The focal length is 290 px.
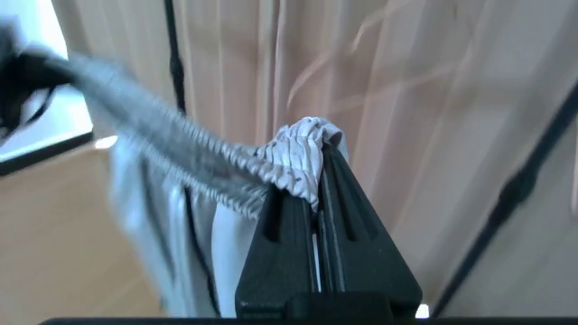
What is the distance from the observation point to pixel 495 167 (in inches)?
27.17

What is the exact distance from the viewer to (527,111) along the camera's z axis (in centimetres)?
60.9

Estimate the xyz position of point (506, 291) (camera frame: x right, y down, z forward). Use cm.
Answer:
(64.9, 38.1, 84.8)

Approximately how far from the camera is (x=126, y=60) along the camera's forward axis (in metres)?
1.049

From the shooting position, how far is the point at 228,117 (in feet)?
3.138

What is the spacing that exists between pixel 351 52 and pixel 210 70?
43.4 centimetres

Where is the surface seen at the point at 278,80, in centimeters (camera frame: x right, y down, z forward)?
(-2.0, -22.6, 81.5)

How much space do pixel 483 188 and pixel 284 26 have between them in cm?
64.7

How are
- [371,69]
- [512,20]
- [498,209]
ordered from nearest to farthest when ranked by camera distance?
[498,209]
[512,20]
[371,69]

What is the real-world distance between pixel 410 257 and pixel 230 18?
898 millimetres

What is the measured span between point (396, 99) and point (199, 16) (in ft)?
1.933

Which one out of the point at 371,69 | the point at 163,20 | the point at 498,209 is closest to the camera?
the point at 498,209

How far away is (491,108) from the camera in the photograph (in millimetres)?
635

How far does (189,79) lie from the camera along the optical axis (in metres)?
0.979

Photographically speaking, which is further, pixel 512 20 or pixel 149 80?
pixel 149 80

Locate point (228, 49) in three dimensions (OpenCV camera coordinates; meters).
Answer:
(-0.164, -0.320, 0.829)

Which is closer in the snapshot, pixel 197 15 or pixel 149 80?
pixel 197 15

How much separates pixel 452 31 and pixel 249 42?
1.639ft

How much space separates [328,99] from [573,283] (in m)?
0.795

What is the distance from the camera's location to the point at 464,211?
77.8 cm

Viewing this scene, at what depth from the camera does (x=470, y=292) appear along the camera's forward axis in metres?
0.909

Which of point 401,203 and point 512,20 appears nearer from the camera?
point 512,20

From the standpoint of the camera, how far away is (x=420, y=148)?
747 millimetres
